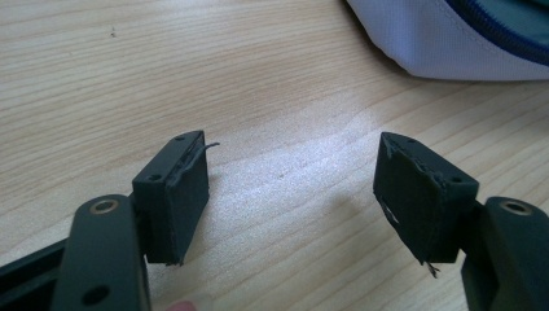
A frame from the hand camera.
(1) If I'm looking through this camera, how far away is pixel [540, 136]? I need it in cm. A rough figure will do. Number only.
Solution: 14
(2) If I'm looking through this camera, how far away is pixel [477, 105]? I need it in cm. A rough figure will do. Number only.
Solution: 15
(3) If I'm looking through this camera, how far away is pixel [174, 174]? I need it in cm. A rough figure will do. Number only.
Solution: 7
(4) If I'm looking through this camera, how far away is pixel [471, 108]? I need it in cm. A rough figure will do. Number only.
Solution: 15
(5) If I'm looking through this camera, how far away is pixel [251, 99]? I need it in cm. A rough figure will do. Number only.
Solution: 13
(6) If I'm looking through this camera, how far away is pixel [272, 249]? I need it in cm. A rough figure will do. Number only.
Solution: 10
